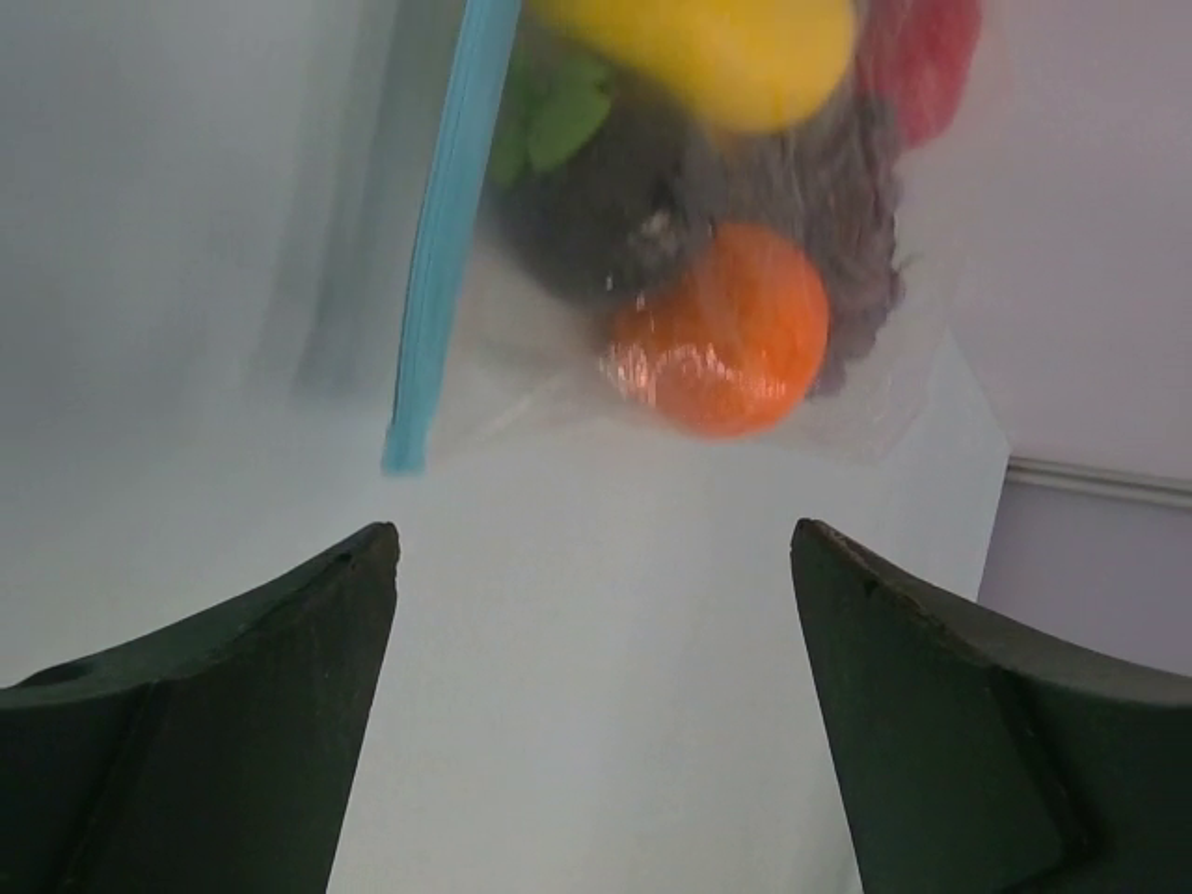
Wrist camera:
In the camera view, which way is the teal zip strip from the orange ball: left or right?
Left.

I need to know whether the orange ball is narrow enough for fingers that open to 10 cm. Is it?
Yes.

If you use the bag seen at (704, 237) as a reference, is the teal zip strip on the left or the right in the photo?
Left.

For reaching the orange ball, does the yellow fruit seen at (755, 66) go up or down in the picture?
Down.

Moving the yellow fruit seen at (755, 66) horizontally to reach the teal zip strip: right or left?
Left.

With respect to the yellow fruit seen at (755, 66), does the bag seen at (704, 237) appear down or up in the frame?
Down.

